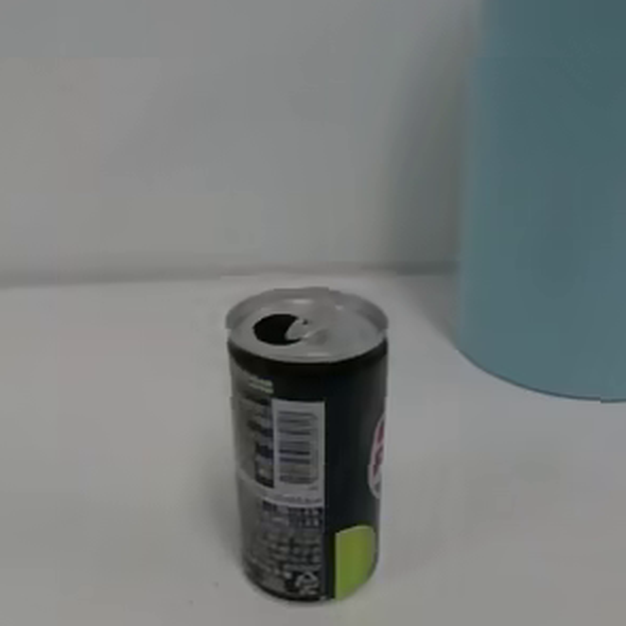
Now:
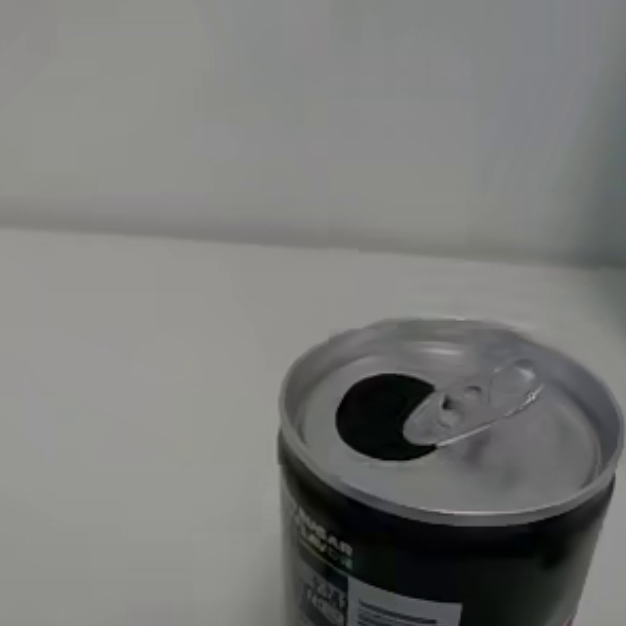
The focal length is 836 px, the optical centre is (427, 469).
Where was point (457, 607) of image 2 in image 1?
[322, 404]
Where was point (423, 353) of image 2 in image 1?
[292, 303]
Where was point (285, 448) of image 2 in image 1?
[232, 344]
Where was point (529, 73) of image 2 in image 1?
[335, 141]
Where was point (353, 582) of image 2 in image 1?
[273, 400]
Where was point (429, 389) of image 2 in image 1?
[296, 318]
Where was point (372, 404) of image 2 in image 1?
[270, 326]
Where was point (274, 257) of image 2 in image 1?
[166, 291]
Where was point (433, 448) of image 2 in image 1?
[300, 339]
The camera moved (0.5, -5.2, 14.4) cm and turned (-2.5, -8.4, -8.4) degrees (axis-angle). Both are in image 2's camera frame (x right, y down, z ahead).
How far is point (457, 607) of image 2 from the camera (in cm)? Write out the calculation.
Same point in image 1: (322, 404)
Lens distortion: small
With the camera's turn undone = (322, 404) rotated by (2.5, 8.4, 8.4) degrees = (458, 362)
Shift in y = 362 - 607 = -245 px
Pixels from centre = 362 - 469 = -107 px
Depth = (focal length * move down - pixels from centre * move ahead) / shift = (836 * (-5.2) - (-107) * 14.4) / (-245) = (-4347.2 - (-1540.8)) / (-245) = -2806.4 / (-245) = 11.5 cm
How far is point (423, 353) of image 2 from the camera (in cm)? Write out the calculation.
Same point in image 1: (292, 303)
Lens distortion: small
With the camera's turn undone = (292, 303) rotated by (2.5, 8.4, 8.4) degrees = (443, 258)
Shift in y = 258 - 353 = -95 px
Pixels from centre = 258 - 469 = -211 px
Depth = (focal length * move down - pixels from centre * move ahead) / shift = (836 * (-5.2) - (-211) * 14.4) / (-95) = (-4347.2 - (-3038.4)) / (-95) = -1308.8 / (-95) = 13.8 cm
